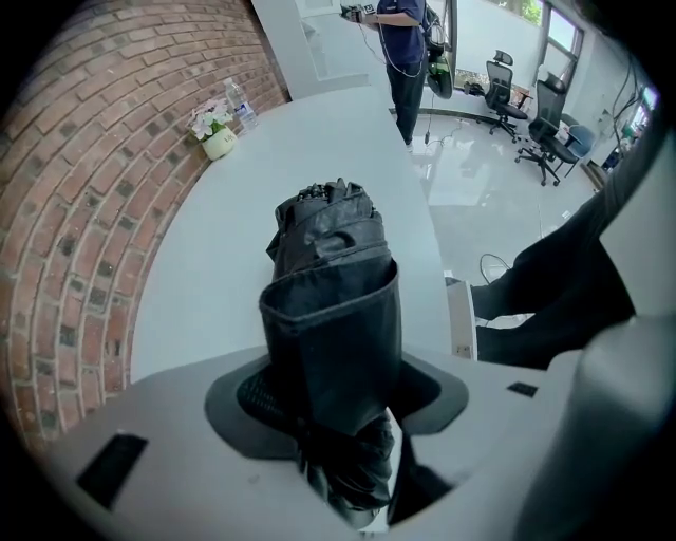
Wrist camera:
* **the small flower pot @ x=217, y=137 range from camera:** 13.7 in
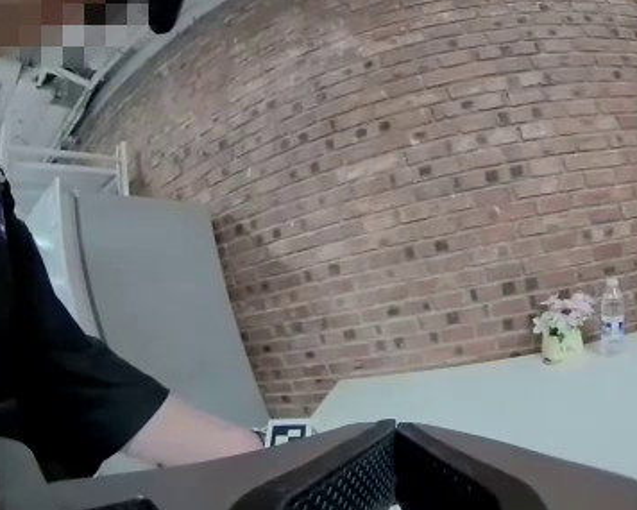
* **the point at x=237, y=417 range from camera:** 34.7 in
